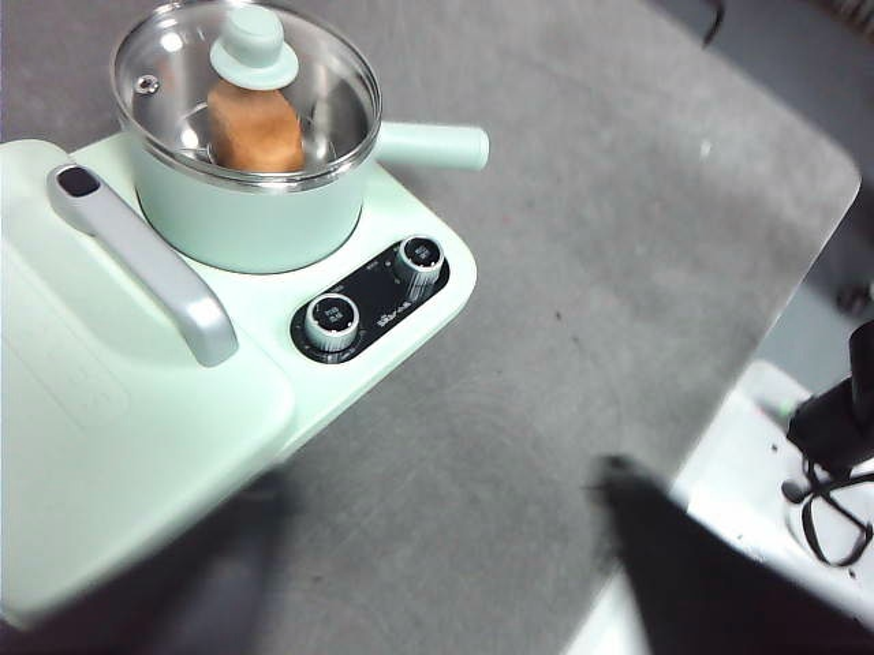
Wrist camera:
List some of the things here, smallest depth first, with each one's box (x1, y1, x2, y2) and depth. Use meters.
mint green electric cooker: [0, 0, 488, 629]; 0.328 m
brown bread: [208, 81, 305, 172]; 0.370 m
glass pot lid: [112, 0, 381, 190]; 0.373 m
mint green pot: [112, 0, 489, 274]; 0.373 m

